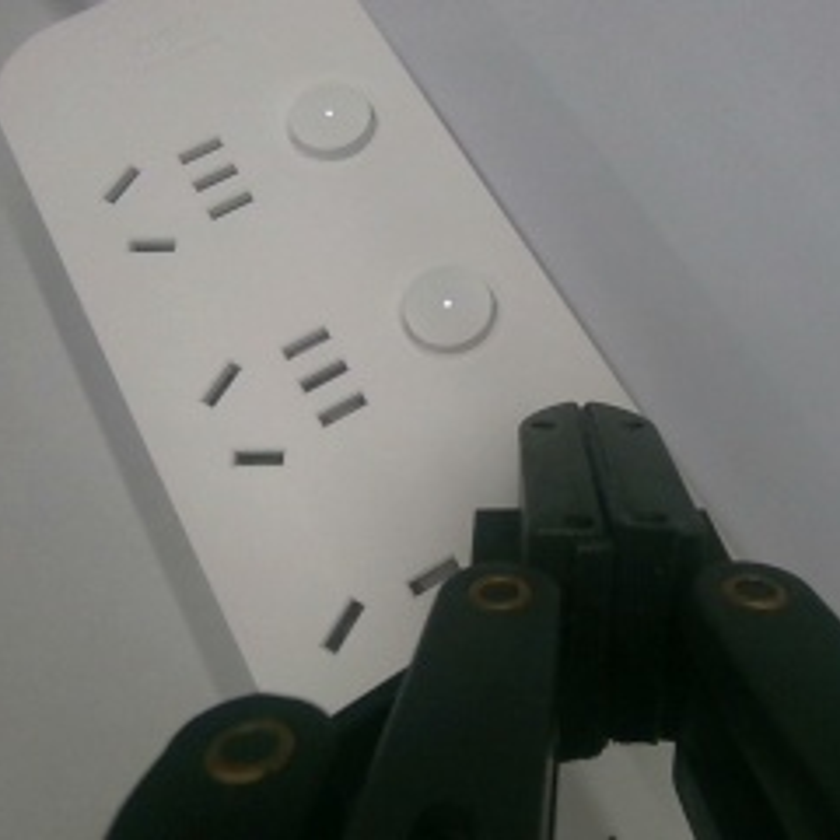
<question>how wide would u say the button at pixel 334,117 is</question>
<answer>1.5 centimetres.</answer>
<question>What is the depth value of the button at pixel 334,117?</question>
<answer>13.0 centimetres.</answer>
